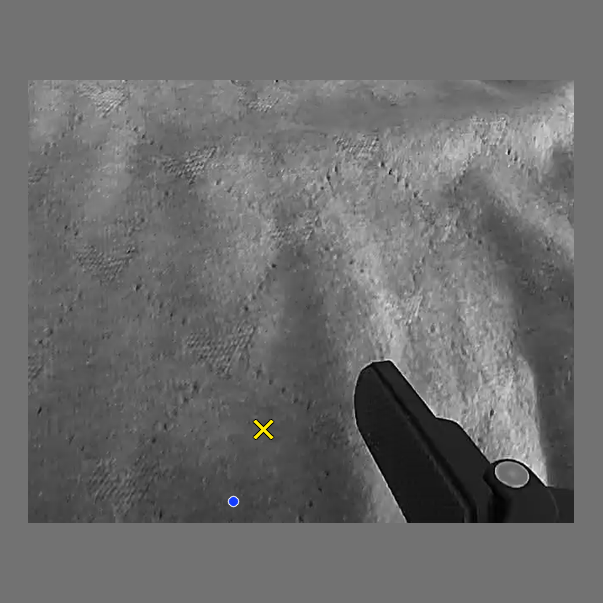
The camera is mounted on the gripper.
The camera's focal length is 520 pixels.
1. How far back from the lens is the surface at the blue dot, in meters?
about 0.156 meters
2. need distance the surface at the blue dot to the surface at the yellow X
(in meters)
about 0.026 meters
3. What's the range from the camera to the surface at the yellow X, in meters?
about 0.168 meters
